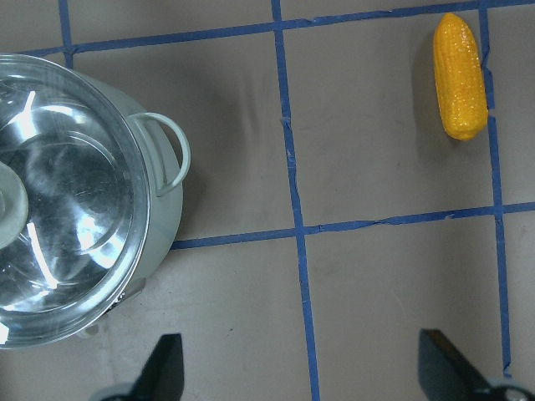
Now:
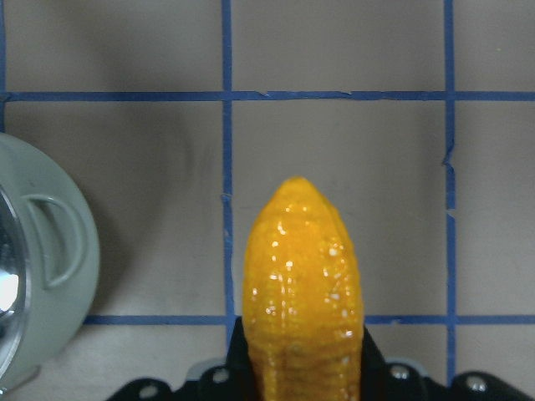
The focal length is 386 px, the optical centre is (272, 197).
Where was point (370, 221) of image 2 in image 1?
[419, 129]
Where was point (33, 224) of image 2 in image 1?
[141, 140]
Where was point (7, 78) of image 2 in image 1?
[70, 30]
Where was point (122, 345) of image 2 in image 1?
[206, 264]
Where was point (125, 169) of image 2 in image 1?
[191, 104]
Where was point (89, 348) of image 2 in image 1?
[176, 271]
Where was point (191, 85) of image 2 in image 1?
[243, 19]
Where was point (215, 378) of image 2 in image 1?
on the gripper
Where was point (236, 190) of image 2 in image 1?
[294, 113]
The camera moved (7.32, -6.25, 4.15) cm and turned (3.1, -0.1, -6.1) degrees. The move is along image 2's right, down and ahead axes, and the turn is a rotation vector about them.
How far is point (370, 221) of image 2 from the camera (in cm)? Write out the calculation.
In image 1: (419, 129)
Lens distortion: small
With the camera's turn undone = (419, 129) rotated by (-3.1, 0.1, 6.1) degrees = (424, 166)
Shift in y = 166 - 221 = -55 px
Pixels from centre = 166 - 197 = -31 px
Depth = (focal length * move down - pixels from centre * move ahead) / shift = (386 * (-6.25) - (-31) * 4.15) / (-55) = (-2412.5 - (-128.65)) / (-55) = -2283.85 / (-55) = 41.5 cm
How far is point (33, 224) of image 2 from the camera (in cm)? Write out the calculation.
In image 1: (141, 140)
Lens distortion: small
With the camera's turn undone = (141, 140) rotated by (-3.1, 0.1, 6.1) degrees = (148, 148)
Shift in x = 148 - 33 = 115 px
Pixels from centre = 148 - 272 = -124 px
Depth = (focal length * move right - pixels from centre * move ahead) / shift = (386 * 7.32 - (-124) * 4.15) / 115 = (2825.52 - (-514.6)) / 115 = 3340.12 / 115 = 29.0 cm
